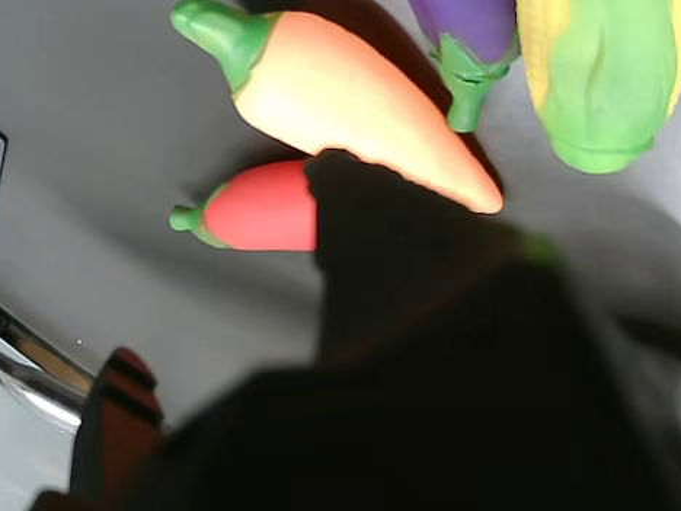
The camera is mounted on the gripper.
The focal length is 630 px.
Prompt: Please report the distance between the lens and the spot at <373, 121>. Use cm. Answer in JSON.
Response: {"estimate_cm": 21.3}

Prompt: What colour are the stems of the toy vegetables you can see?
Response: The stems are green.

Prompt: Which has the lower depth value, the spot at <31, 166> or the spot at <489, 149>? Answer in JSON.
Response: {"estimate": "spot at <489, 149>"}

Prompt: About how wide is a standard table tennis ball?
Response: A standard table tennis ball is 40 millimetres in diameter.

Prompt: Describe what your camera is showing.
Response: Several colourful toy vegetables, including an orange one, a red one, a purple one and a yellow-and-green corn cob, lie on a grey surface with a dark, blurry shape in front of them.

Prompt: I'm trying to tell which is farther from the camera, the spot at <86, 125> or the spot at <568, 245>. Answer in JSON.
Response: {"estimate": "spot at <86, 125>"}

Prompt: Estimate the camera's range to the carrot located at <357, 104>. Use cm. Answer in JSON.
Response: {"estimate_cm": 20.9}

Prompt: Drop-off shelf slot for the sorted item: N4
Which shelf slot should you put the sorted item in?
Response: It should go in slot N4.

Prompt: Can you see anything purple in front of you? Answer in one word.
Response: Yes.

